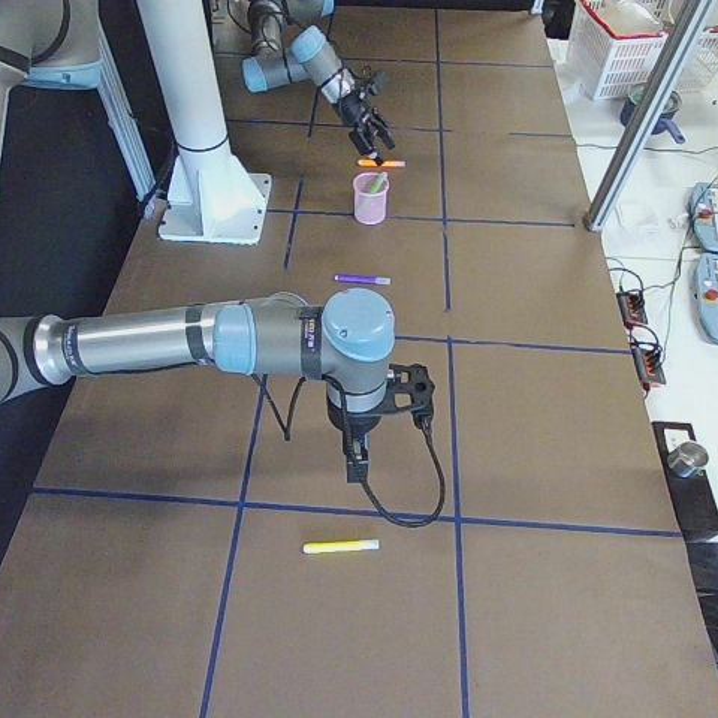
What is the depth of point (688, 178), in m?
1.727
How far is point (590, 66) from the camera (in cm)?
196.2
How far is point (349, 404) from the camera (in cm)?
65.7
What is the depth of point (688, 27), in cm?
102.3
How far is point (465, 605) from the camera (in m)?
0.927
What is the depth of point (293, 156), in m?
1.626
